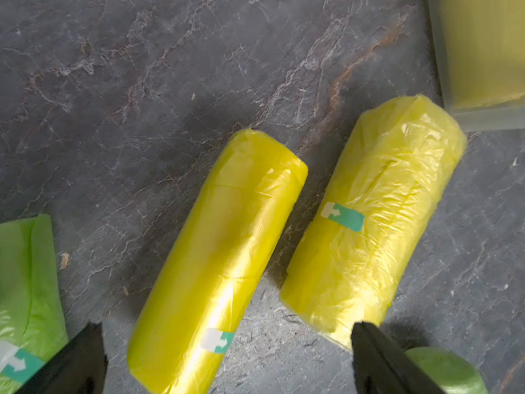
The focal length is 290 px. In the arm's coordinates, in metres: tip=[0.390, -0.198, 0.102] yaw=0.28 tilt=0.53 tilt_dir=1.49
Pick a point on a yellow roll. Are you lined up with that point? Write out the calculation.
Yellow roll: pixel (213, 269)
Going straight down, the gripper lands at: (206, 294)
Offset right in the picture ≈ 0.004 m
Offset up in the picture ≈ 0.010 m
Picture right, in the arm's axes = (cos(yaw), sin(yaw)) = (cos(0.28), sin(0.28)) = (0.961, 0.276)
Picture up, in the arm's axes = (-sin(yaw), cos(yaw)) = (-0.276, 0.961)
Move = offset right × picture right + offset up × picture up = 0.004 × (0.961, 0.276) + 0.010 × (-0.276, 0.961) = (0.001, 0.011) m
New position = tip + move = (0.390, -0.198) + (0.001, 0.011) = (0.391, -0.187) m
Distance to move = √(0.001² + 0.011²) = 0.011 m
Lined up (within 0.02 m)? 0.011 < 0.02, so yes
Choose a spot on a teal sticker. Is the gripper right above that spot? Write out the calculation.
Teal sticker: pixel (338, 213)
Going straight down, the gripper lands at: (206, 294)
Offset right in the picture ≈ 0.079 m
Offset up in the picture ≈ 0.033 m
Picture right, in the arm's axes = (cos(yaw), sin(yaw)) = (cos(0.28), sin(0.28)) = (0.961, 0.276)
Picture up, in the arm's axes = (-sin(yaw), cos(yaw)) = (-0.276, 0.961)
Move = offset right × picture right + offset up × picture up = 0.079 × (0.961, 0.276) + 0.033 × (-0.276, 0.961) = (0.067, 0.054) m
New position = tip + move = (0.390, -0.198) + (0.067, 0.054) = (0.457, -0.144) m
Distance to move = √(0.067² + 0.054²) = 0.086 m
Lined up (within 0.02 m)? 0.086 ≥ 0.02, so no
